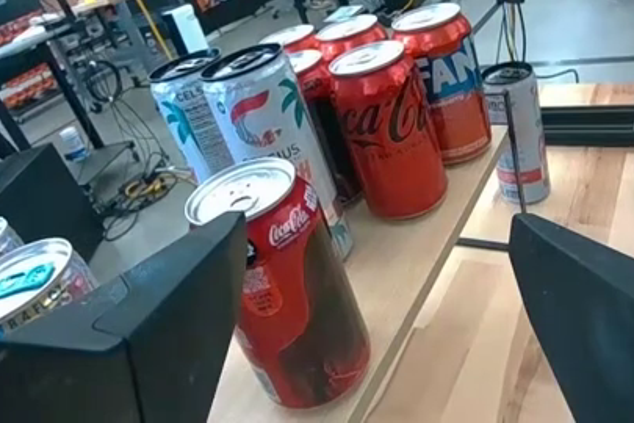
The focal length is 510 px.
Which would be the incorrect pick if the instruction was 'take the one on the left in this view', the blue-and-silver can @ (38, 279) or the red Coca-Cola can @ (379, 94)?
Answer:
the red Coca-Cola can
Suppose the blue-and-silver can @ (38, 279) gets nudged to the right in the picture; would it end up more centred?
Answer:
yes
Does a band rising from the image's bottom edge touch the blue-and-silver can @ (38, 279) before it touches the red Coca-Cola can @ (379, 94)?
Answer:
yes
